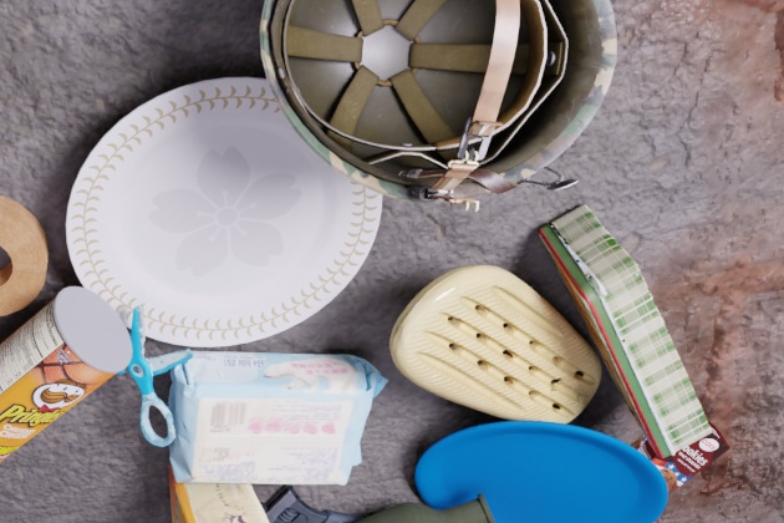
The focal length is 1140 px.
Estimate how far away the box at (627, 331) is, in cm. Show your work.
Opposite edges: (569, 210), (687, 446)
Actual span ≈ 21.6 cm
Span in pixels = √((687 - 569)² + (446 - 210)²) = 264 px
Distance from the camera = focal length · actual span / span in pixels = 1140 · 21.6 / 264 = 93.3 cm
